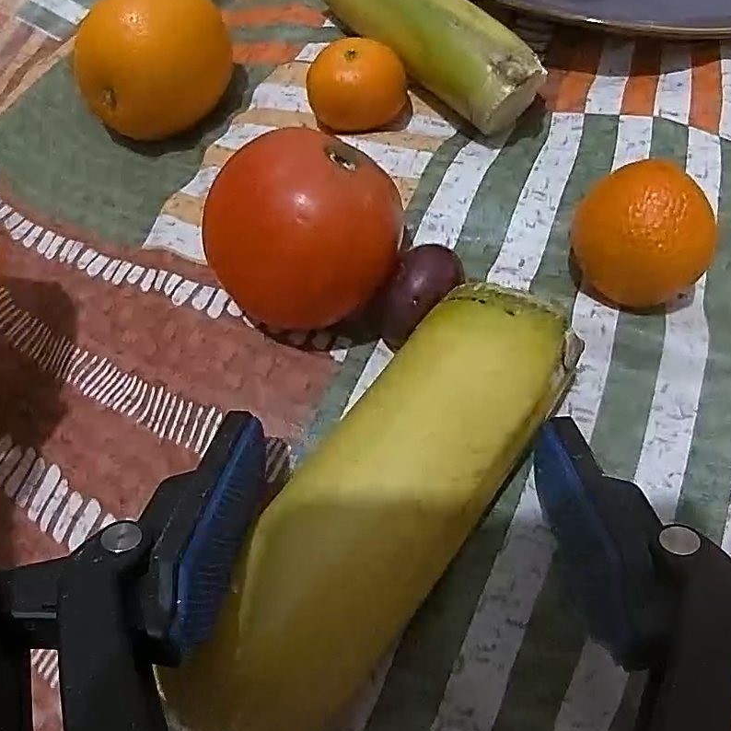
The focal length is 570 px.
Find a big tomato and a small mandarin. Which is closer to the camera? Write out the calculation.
Big tomato: pixel (301, 231), depth ≈ 12.1 cm
Small mandarin: pixel (356, 84), depth ≈ 17.5 cm
Comparison: 12.1 < 17.5
Closer: big tomato
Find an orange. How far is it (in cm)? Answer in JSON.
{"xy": [154, 59], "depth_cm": 17.7}
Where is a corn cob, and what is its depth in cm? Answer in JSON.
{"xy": [428, 36], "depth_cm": 17.5}
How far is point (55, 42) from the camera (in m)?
0.269
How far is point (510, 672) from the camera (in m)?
0.092
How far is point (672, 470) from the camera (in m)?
0.111
